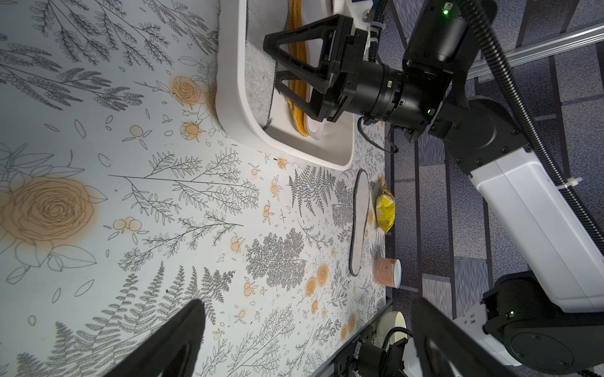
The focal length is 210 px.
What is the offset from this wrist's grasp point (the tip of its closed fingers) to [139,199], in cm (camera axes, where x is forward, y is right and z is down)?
(9.1, -14.6, -4.1)

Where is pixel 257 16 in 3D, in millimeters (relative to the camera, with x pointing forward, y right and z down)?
(291, -65, -220)

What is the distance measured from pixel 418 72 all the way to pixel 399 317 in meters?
0.63

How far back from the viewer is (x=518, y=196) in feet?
0.70

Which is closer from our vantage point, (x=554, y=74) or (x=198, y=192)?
(x=198, y=192)

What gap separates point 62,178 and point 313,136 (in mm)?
286

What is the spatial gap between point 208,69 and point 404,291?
81.9 centimetres

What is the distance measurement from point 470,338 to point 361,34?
0.24m

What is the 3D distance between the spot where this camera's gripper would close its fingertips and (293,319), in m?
0.29

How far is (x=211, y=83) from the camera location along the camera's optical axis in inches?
9.66

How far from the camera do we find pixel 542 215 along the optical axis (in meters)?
0.21

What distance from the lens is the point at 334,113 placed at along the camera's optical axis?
26.1cm

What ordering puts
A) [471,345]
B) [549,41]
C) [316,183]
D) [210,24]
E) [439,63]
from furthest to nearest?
[549,41], [316,183], [210,24], [439,63], [471,345]

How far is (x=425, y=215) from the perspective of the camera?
729mm

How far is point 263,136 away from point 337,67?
0.10 m

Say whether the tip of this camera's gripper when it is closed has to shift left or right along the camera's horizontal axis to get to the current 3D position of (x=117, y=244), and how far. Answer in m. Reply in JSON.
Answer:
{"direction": "left", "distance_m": 0.154}

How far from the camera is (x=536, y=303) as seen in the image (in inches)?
10.11

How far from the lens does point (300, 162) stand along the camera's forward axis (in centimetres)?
37.3

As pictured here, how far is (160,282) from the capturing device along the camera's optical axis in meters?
0.20

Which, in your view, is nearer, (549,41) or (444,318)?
(444,318)

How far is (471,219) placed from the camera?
65.2 cm

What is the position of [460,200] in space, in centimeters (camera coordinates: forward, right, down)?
(67.5, 49.6, 4.0)

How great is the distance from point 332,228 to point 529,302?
0.29 m

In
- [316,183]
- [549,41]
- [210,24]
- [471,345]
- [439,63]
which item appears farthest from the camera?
[549,41]

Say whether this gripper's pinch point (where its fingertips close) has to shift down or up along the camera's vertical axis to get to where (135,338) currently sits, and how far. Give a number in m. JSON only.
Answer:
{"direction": "down", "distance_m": 0.070}

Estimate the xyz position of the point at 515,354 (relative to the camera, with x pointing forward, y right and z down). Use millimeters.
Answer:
(253, 252, 188)

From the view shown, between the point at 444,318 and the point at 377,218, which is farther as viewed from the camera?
the point at 377,218
